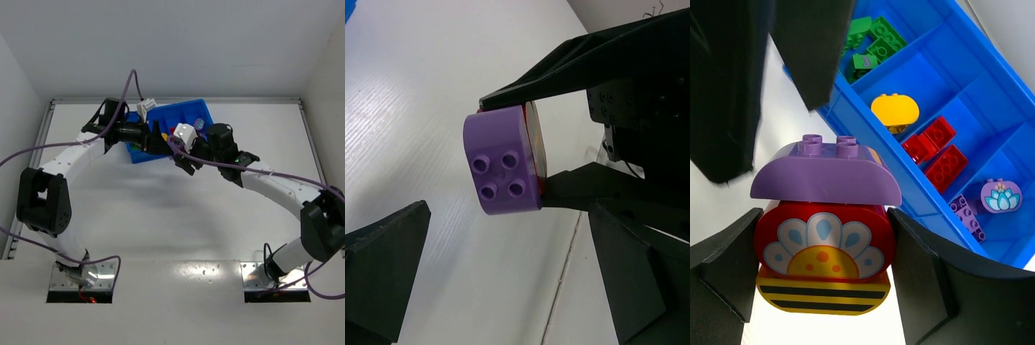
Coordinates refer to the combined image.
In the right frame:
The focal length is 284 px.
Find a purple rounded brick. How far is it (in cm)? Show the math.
Pixel: (824, 172)
Opposite edges: (764, 166), (890, 172)
Size in the image = √((890 − 764)² + (172 − 166)²) = 126 px
Actual size ≈ 5.0 cm
Distance = focal length × actual size / size in the image = 284 × 5.0 / 126 = 11.3 cm
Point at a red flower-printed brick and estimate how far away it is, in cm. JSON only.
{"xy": [823, 240], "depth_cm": 12.0}
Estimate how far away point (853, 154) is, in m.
0.115
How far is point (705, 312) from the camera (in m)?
0.077
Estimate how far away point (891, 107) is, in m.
0.337
